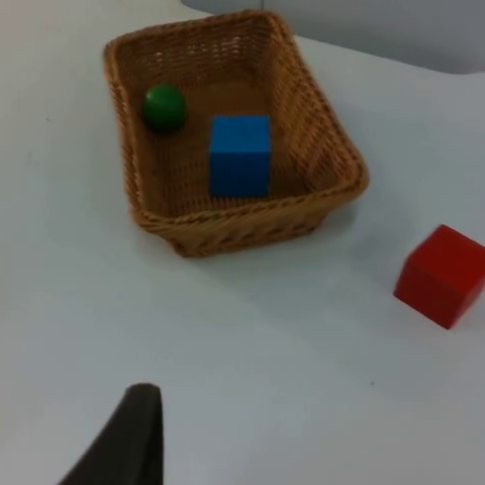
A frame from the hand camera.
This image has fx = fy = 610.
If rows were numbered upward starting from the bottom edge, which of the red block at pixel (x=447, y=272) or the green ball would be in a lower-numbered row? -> The red block.
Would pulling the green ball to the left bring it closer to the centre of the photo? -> No.
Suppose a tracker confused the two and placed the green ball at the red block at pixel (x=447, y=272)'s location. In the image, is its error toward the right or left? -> Right.
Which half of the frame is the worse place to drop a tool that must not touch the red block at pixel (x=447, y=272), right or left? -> Right.
